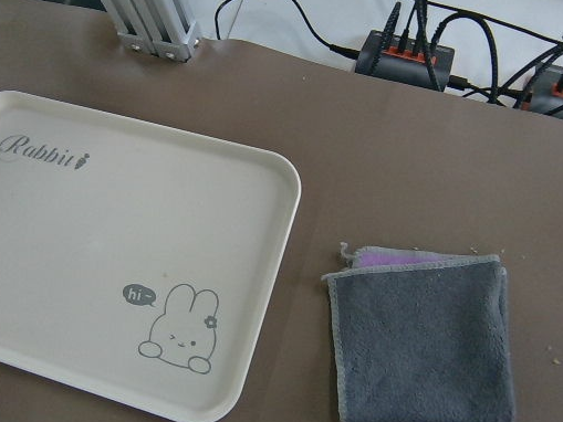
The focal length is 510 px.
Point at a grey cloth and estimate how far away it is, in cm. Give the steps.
Position in the image: (419, 327)
Endpoints: (333, 338), (507, 338)
Size in pixels = 507 - 333 = 174 px
Physical size ≈ 12.2 cm
Distance from the camera = focal length × physical size / size in pixels = 510 × 12.2 / 174 = 35.8 cm
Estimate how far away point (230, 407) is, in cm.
37.5
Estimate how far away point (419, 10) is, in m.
0.456
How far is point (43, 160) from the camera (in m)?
0.452
